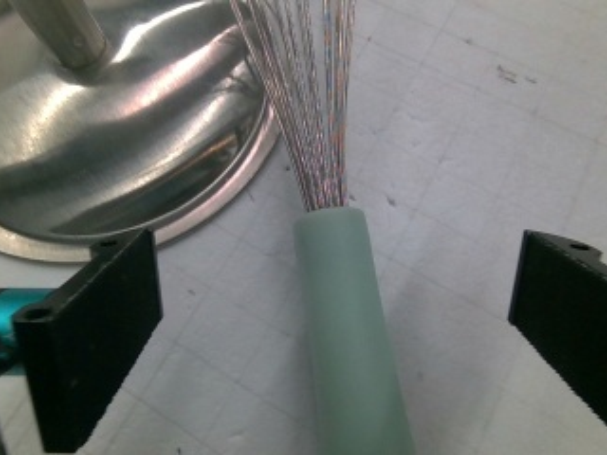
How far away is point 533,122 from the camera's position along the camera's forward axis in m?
0.156

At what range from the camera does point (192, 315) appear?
0.133 meters

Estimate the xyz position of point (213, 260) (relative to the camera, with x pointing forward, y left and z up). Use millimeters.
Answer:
(139, 31, -11)

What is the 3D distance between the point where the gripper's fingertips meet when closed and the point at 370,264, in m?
0.013

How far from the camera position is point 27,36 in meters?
0.158

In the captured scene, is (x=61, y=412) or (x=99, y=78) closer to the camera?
(x=61, y=412)

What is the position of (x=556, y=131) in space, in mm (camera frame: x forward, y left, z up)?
(155, -95, 36)

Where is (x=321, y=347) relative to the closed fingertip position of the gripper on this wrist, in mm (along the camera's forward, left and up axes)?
(-4, 2, -25)

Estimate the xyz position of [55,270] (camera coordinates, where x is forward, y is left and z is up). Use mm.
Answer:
(138, 84, -15)

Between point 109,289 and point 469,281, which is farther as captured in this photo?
point 469,281

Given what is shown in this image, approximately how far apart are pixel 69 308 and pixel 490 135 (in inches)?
5.83

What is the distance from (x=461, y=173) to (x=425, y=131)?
2.1 cm

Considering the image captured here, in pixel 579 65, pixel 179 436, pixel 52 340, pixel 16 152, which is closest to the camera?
pixel 52 340

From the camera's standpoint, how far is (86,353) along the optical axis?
6.6 cm

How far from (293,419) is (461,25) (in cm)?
16.4

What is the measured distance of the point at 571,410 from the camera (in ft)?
0.413

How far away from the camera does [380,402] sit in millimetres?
100

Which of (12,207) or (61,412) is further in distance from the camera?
(12,207)

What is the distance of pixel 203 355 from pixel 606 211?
0.479 feet

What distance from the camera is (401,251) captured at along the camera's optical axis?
141 mm

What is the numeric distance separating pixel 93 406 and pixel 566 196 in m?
0.156

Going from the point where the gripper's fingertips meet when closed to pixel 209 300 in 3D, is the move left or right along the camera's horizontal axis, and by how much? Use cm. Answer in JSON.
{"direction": "left", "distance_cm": 3.8}

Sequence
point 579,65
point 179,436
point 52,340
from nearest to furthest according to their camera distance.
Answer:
point 52,340
point 179,436
point 579,65

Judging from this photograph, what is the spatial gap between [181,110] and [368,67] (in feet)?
0.247

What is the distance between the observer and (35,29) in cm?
12.9

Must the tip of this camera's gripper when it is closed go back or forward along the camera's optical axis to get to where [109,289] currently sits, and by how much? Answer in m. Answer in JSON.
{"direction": "back", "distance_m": 0.040}

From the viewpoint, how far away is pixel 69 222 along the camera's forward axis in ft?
0.453
